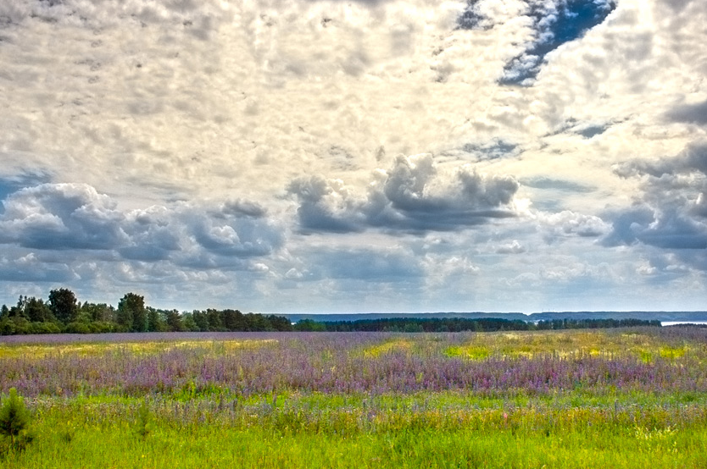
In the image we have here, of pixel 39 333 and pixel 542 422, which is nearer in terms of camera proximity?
pixel 542 422

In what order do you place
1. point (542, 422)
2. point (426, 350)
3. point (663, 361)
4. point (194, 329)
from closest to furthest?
point (542, 422) < point (663, 361) < point (426, 350) < point (194, 329)

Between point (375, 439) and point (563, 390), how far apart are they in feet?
32.3

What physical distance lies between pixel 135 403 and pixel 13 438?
565cm

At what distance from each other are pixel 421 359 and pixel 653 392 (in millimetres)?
10196

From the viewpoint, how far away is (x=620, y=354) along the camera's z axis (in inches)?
1133

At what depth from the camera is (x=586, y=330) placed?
47.8 m

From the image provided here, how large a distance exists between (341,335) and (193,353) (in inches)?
607

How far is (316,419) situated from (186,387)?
29.9ft

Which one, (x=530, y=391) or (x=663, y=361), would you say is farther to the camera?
(x=663, y=361)

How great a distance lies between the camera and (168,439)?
12479 millimetres

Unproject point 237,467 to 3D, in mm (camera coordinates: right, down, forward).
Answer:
(-1729, 3520, 10316)

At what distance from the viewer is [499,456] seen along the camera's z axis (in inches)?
405

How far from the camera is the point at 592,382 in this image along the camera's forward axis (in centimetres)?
2135

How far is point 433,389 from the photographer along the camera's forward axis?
67.0 feet

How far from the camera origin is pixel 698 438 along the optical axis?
1142 cm

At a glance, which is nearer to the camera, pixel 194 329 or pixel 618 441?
pixel 618 441

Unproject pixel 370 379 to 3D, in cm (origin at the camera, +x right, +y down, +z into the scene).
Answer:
(59, 477, 2206)

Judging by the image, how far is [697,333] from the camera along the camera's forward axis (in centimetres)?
3803

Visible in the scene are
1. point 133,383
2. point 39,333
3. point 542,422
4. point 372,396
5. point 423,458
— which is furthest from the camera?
point 39,333

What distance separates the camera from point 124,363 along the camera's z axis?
2707 centimetres

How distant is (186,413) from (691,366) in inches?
731

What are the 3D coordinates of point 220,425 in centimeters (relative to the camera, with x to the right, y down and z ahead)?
(-264, 384, 1373)
